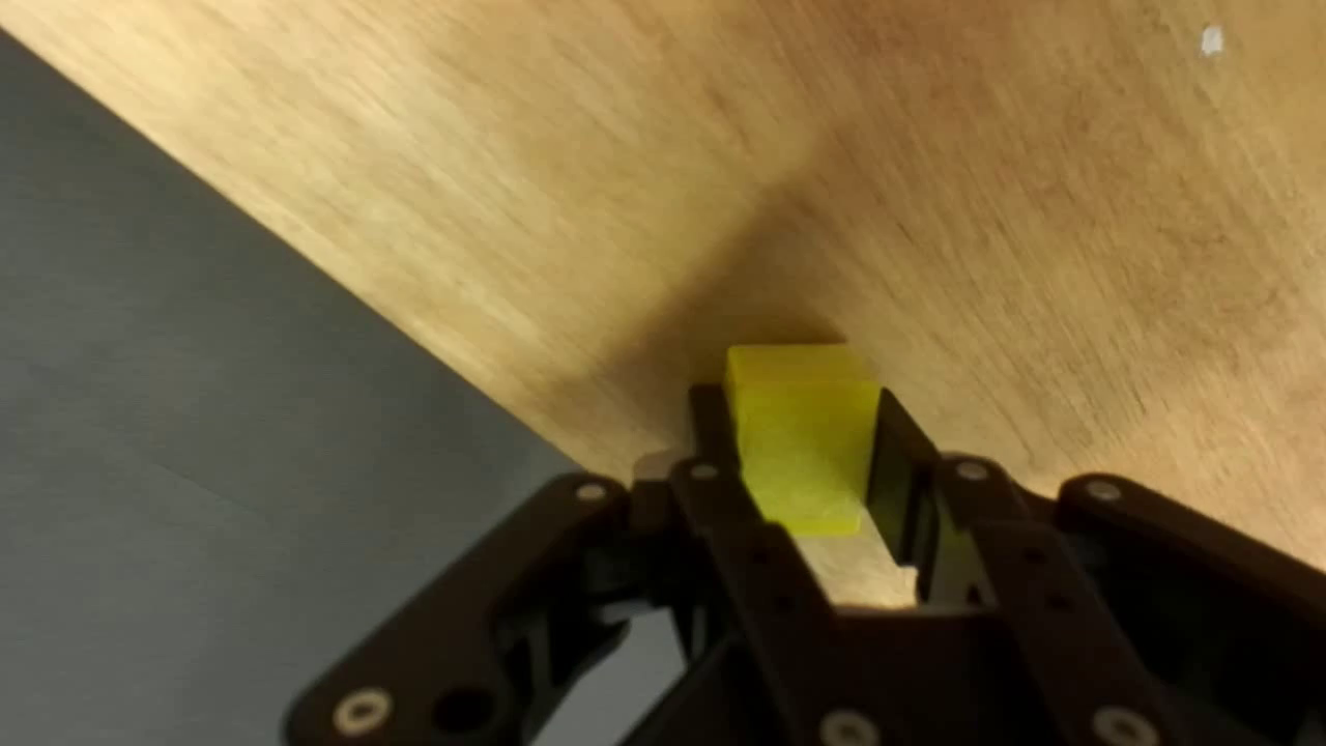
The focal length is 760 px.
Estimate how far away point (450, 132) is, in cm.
13.9
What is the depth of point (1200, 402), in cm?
17.7
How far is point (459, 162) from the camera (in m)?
0.142
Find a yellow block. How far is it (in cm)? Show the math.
Pixel: (803, 392)
Endpoints: (802, 345), (802, 534)
Apparent span = 534 - 345 = 189 px
True span: about 3.9 cm
Distance = focal length * true span / apparent span = 760 * 3.9 / 189 = 15.7 cm
